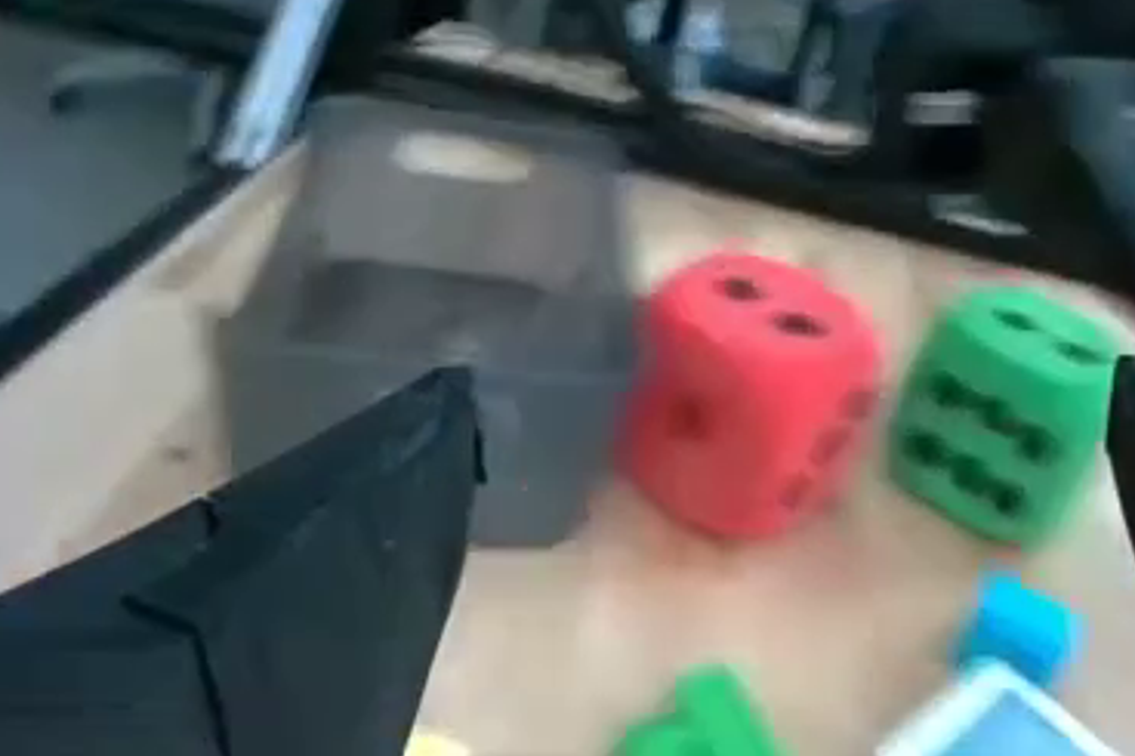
A mislabeled point sits on the red die @ column 763, row 359 although it was supposed to mark the green die @ column 1003, row 408. Is the mistake an offset to the right or left?
Options: right | left
left
If x increases rightward in the image, is the image x of the red die @ column 763, row 359 minus the image x of the green die @ column 1003, row 408 negative or positive?
Options: positive | negative
negative
